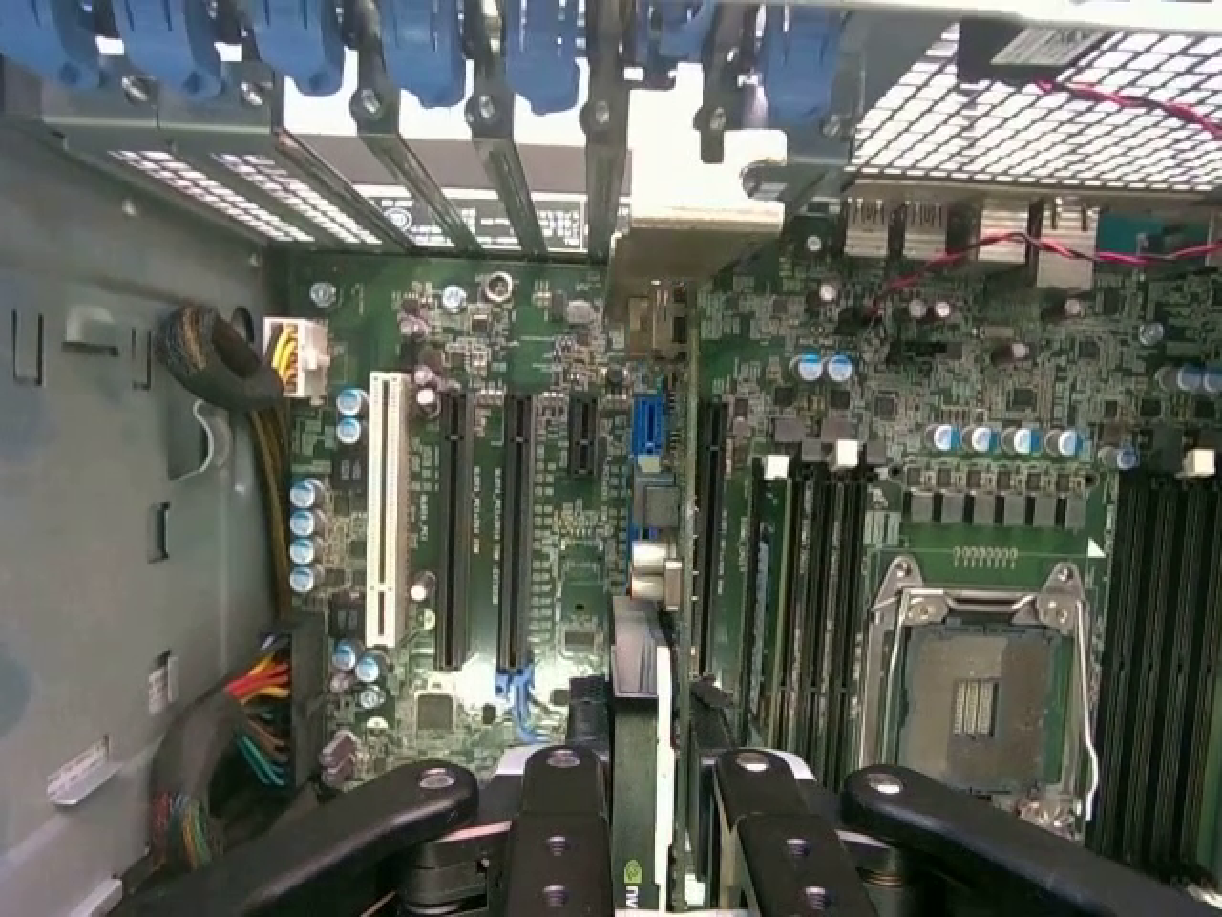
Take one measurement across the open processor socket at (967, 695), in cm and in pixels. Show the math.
Real size ≈ 7.8 cm
Edge pixels: (861, 691), (1088, 700)
Size in the image = sqrt((1088 - 861)^2 + (700 - 691)^2) = 227 px
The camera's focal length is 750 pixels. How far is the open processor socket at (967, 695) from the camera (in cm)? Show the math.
Distance from the camera = focal length * real size / size in the image = 750 * 7.8 / 227 = 25.8 cm
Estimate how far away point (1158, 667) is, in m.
0.25
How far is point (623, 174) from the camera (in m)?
0.15
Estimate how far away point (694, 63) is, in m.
0.13
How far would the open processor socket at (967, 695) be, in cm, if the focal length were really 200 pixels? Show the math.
Distance from the camera = focal length * real size / size in the image = 200 * 7.8 / 227 = 6.9 cm
